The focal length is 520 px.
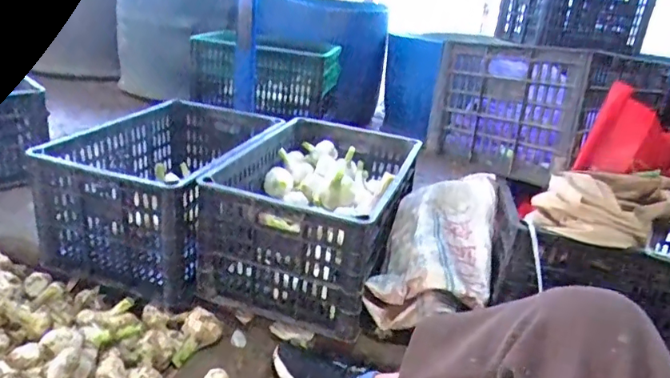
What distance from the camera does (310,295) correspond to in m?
0.872

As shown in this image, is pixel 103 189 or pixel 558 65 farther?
pixel 558 65

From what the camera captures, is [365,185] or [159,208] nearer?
[159,208]

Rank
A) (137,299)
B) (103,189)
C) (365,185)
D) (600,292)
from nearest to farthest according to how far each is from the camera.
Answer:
(600,292) → (103,189) → (137,299) → (365,185)

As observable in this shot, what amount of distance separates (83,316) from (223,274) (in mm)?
247

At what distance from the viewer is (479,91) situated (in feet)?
3.399

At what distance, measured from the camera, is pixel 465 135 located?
42.34 inches

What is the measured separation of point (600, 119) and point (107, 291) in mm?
978

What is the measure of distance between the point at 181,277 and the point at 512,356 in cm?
59.1

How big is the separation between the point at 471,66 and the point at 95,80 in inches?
69.63

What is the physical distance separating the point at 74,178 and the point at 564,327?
759mm

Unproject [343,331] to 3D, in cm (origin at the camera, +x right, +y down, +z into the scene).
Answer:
(1.4, 24.1, 88.2)

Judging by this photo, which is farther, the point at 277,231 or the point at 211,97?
the point at 211,97

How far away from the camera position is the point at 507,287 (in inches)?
33.43

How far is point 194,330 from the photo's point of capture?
86.9 centimetres

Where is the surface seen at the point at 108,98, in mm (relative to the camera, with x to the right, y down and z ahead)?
(-971, -389, 2235)

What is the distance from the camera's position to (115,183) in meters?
0.840

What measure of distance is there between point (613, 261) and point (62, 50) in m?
2.161

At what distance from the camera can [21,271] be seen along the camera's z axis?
1035 mm

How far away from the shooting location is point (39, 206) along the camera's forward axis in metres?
0.918

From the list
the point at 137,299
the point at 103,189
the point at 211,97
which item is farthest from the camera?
the point at 211,97

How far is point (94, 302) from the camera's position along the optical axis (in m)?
0.932

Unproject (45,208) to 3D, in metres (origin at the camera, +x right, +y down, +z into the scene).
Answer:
(-0.508, 0.034, 0.914)
